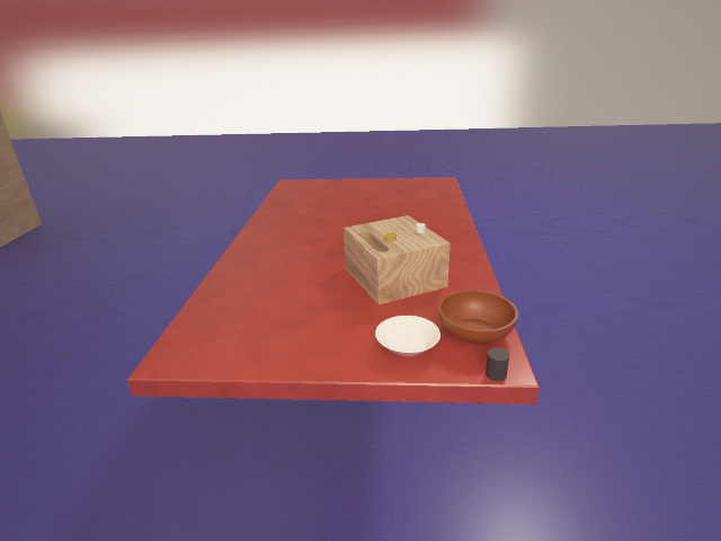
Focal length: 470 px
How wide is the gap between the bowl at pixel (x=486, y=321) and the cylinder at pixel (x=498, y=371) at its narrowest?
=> 23 mm
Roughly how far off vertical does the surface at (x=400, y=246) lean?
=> 89 degrees
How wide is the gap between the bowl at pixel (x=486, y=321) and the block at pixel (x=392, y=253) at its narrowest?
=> 77 mm
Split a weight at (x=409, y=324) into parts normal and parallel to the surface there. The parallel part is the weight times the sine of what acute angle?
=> 47 degrees
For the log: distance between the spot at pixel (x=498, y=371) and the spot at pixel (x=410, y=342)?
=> 124 mm
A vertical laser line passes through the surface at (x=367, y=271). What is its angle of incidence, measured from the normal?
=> 90 degrees
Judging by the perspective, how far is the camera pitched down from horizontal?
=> 27 degrees
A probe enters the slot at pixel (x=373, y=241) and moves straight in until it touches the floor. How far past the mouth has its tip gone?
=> 13 mm
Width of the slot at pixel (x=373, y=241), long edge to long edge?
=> 22 mm
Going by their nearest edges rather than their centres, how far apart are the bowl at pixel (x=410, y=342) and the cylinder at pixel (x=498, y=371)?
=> 64 mm
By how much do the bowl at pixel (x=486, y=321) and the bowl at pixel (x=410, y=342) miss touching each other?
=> 8 mm
